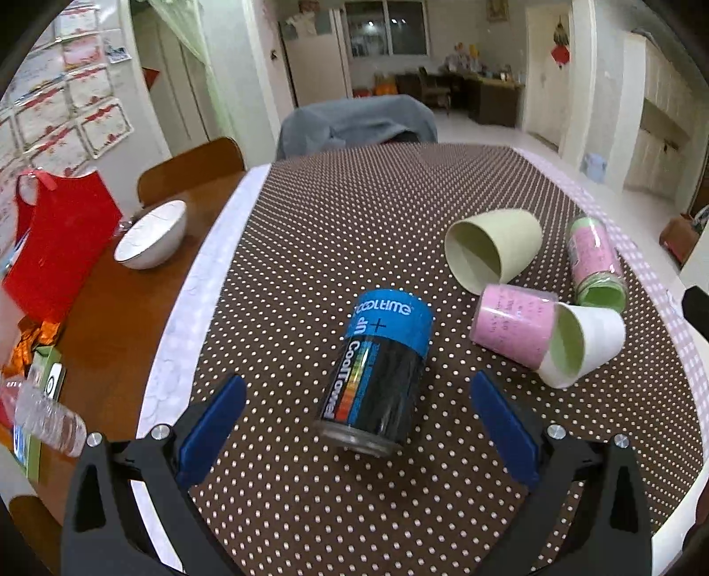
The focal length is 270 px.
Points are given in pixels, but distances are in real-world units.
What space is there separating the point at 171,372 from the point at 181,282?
0.490 ft

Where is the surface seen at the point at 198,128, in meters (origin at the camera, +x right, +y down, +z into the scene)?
(-1.269, -1.357, 1.576)

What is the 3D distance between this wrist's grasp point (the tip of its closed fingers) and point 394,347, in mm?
46

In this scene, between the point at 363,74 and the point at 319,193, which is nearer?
the point at 319,193

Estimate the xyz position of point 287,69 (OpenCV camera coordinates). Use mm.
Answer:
(-901, -2957, 2493)

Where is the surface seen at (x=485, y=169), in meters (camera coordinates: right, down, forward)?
(0.256, -0.260, 0.458)

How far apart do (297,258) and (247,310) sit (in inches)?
3.61

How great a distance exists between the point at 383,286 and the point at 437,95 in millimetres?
4811

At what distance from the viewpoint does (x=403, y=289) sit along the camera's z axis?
0.923 ft

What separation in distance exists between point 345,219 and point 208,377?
272 millimetres

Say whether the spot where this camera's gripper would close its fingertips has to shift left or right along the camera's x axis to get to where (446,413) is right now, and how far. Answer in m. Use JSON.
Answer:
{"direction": "right", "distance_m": 0.071}

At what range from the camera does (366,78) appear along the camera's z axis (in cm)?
360.9

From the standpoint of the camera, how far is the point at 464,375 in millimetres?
212

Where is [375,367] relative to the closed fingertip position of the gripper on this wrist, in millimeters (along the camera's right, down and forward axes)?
(11, 7, 31)

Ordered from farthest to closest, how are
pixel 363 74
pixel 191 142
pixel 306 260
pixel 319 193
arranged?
pixel 363 74 → pixel 191 142 → pixel 319 193 → pixel 306 260

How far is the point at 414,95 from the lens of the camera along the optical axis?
3521mm

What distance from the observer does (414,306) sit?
7.57 inches

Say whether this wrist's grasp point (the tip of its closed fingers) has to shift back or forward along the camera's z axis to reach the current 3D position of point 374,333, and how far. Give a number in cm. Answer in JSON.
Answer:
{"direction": "forward", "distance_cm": 4.5}

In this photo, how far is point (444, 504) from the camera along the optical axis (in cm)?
14.8

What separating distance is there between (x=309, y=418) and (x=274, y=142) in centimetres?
235.3

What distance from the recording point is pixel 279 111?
191.4 cm

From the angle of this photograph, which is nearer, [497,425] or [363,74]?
[497,425]

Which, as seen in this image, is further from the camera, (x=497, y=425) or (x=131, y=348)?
(x=131, y=348)

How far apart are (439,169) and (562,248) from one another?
0.274 metres

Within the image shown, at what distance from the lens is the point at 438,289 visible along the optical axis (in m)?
0.274

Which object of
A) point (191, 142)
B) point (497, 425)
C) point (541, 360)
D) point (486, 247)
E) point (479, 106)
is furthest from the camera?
point (479, 106)

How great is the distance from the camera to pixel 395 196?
1.330 ft
